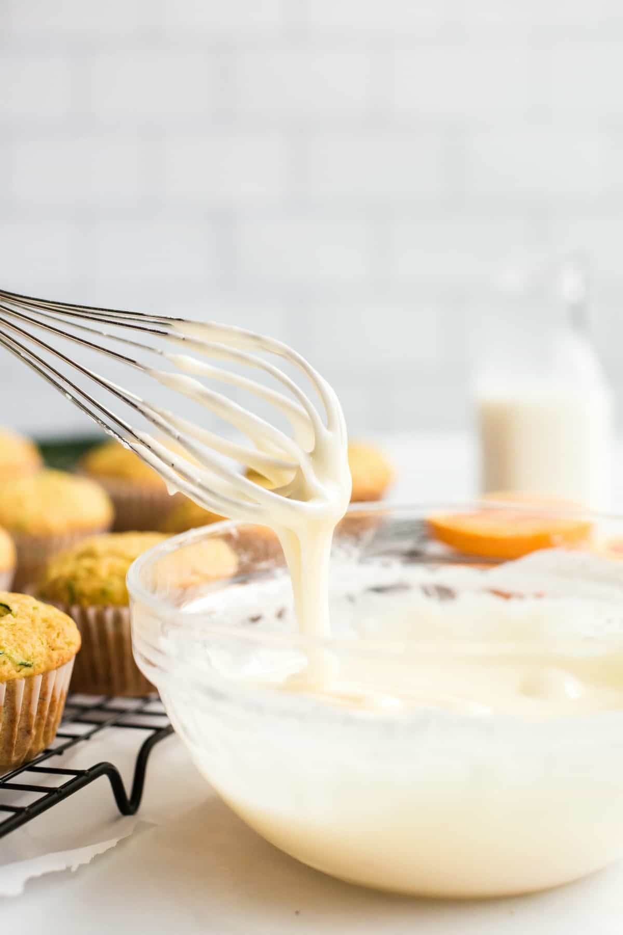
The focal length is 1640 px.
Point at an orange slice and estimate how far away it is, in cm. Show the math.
Pixel: (510, 528)
Edge pixels: (432, 531), (590, 525)
Size in the image = sqrt((590 - 432)**2 + (531 - 525)**2) = 158 px
Physical size ~ 6.5 cm
Distance = focal length * physical size / size in the image = 1640 * 6.5 / 158 = 67.5 cm
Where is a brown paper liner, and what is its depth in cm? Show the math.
Pixel: (42, 552)
Edge pixels: (15, 572), (105, 526)
Size in the image = sqrt((105 - 15)**2 + (572 - 526)**2) = 101 px
Physical size ~ 5.2 cm
Distance = focal length * physical size / size in the image = 1640 * 5.2 / 101 = 84.4 cm
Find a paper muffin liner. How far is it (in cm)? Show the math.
Pixel: (135, 504)
Edge pixels: (84, 475), (165, 515)
Size in the image = sqrt((165 - 84)**2 + (515 - 475)**2) = 90 px
Physical size ~ 5.2 cm
Distance = focal length * physical size / size in the image = 1640 * 5.2 / 90 = 94.8 cm
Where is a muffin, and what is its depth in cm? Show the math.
Pixel: (109, 601)
Edge pixels: (72, 689), (165, 536)
Size in the image = sqrt((165 - 72)**2 + (689 - 536)**2) = 179 px
Physical size ~ 7.7 cm
Distance = focal length * physical size / size in the image = 1640 * 7.7 / 179 = 70.5 cm
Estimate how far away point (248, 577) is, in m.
0.66
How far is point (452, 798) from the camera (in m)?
0.53
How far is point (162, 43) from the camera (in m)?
1.52
